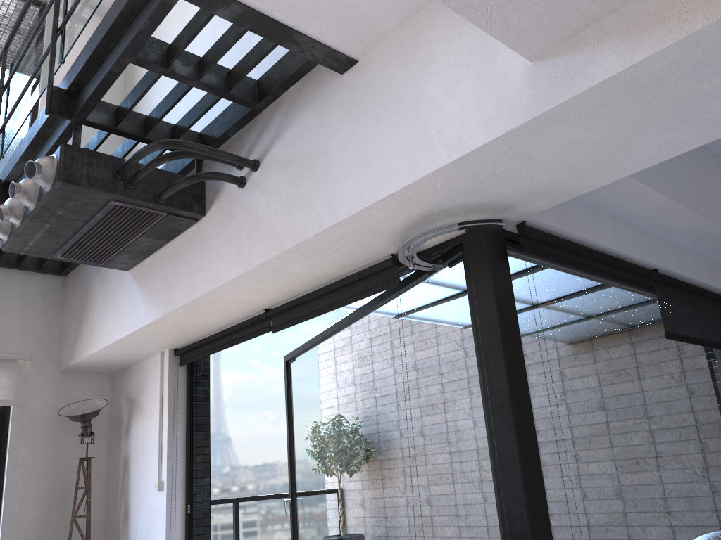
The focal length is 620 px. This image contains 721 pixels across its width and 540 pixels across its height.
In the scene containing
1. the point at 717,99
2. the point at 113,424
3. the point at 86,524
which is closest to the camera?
the point at 717,99

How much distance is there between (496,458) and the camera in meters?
2.32

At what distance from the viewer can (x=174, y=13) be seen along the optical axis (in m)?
2.49

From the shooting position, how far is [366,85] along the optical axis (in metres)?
2.38

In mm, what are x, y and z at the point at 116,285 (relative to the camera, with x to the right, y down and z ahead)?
(-1575, 40, 4031)

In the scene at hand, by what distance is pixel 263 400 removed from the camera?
41.9 m

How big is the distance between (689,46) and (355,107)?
122cm

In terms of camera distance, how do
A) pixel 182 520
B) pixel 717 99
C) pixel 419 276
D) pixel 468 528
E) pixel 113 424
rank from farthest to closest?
pixel 113 424, pixel 182 520, pixel 419 276, pixel 468 528, pixel 717 99

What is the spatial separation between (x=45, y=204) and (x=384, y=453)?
2.06 metres

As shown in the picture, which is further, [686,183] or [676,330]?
[676,330]

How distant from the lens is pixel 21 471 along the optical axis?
14.2 feet

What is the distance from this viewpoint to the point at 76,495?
14.1ft

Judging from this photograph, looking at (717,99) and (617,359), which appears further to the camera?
(617,359)

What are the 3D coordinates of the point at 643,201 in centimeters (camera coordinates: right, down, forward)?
(131, -36, 290)

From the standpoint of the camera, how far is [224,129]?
310cm

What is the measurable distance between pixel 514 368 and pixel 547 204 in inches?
25.1

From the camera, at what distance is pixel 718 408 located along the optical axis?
3709mm

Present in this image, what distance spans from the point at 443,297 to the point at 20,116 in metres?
2.54

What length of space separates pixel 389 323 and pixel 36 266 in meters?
3.01

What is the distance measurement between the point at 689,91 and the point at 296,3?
1.27 meters

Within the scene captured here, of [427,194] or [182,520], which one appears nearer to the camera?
[427,194]

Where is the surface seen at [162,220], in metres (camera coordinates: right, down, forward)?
(-1.02, -0.31, 3.22)

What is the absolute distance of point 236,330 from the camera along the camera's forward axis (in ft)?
12.1
